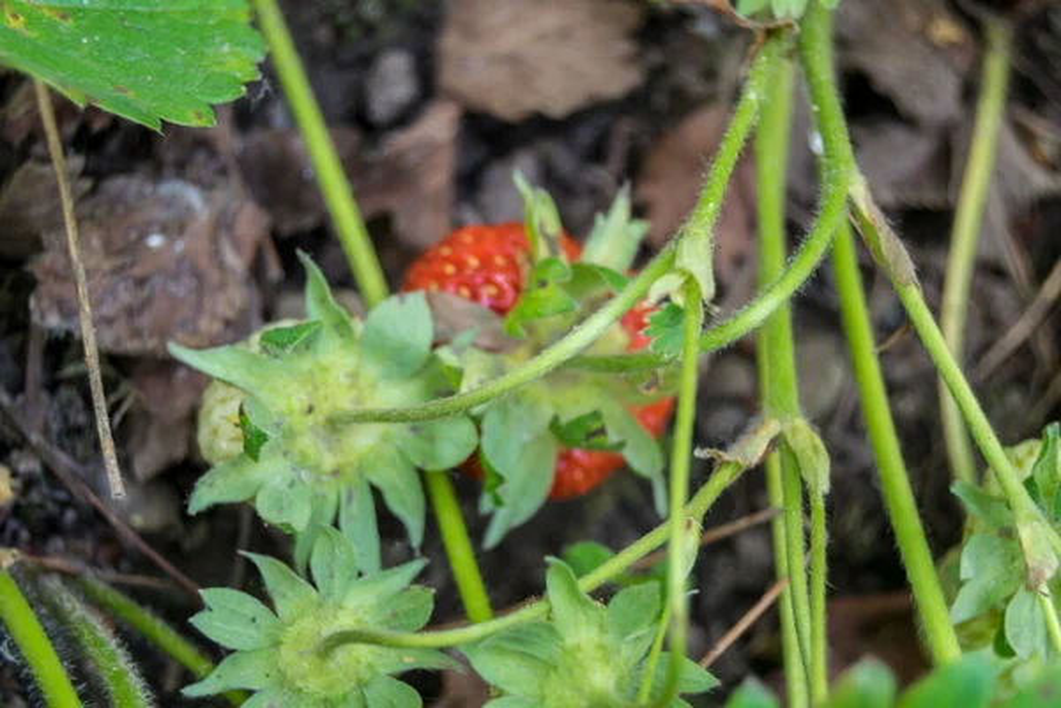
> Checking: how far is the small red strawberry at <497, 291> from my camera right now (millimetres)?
About 189 millimetres
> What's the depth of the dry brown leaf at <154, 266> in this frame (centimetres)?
About 20 centimetres
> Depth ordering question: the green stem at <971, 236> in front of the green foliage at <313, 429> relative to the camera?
No
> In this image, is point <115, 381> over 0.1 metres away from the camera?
Yes
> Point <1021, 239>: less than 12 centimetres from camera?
No
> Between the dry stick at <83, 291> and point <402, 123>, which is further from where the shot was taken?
Point <402, 123>
